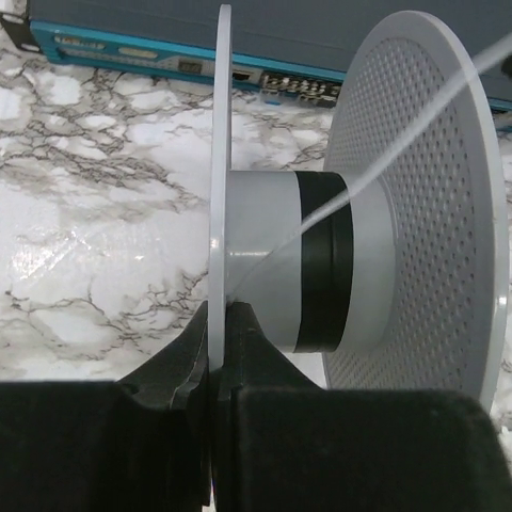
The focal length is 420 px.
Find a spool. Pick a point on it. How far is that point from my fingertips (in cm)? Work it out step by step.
Where the fingertips would meet: pixel (228, 313), depth ≈ 14.9 cm
Spool: pixel (394, 288), depth ≈ 14.3 cm
Forward = object depth - fingertip depth = 14.3 - 14.9 = -0.6 cm
Right of the fingertips ≈ 5.7 cm
Down from the fingertips ≈ -0.9 cm
Total distance = √(forward² + right² + down²) = √((-0.6)² + 5.7² + (-0.9)²) = 5.8 cm
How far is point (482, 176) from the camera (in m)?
0.097
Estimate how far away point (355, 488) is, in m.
0.030
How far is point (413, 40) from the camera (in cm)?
13.4
